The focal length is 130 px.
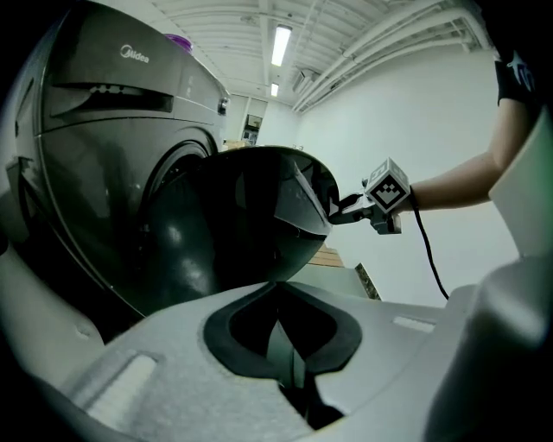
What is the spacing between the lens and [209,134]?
0.334 m

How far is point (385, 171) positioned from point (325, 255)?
121.4cm

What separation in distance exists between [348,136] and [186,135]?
208.9 centimetres

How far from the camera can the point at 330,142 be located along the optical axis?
202.7 cm

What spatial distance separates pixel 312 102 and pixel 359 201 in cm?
453.1

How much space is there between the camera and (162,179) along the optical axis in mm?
207

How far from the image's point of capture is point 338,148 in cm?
177.8

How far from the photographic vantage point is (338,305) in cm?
6.4

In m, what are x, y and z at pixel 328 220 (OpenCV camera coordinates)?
(0.137, 0.003, 0.320)

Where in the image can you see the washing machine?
(112, 129)

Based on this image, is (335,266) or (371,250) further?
(335,266)

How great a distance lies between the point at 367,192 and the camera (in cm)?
21.5

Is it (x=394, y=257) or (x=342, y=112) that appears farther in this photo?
(x=342, y=112)

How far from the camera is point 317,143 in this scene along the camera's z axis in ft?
8.326

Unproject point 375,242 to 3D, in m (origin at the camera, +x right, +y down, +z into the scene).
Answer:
(0.857, 0.195, 0.951)

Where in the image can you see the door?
(251, 216)

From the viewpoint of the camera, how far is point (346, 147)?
62.65 inches

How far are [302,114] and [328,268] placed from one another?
5361mm

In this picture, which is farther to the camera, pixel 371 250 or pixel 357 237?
pixel 357 237
